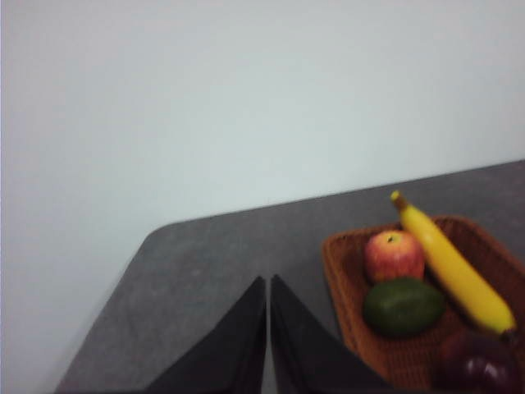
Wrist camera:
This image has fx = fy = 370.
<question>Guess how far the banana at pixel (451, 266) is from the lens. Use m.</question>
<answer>0.408 m</answer>
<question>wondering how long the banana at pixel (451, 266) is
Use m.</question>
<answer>0.176 m</answer>
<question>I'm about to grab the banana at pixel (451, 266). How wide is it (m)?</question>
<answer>0.039 m</answer>
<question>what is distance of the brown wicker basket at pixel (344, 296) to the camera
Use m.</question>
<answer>0.385 m</answer>
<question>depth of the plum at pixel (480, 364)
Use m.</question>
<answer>0.281 m</answer>
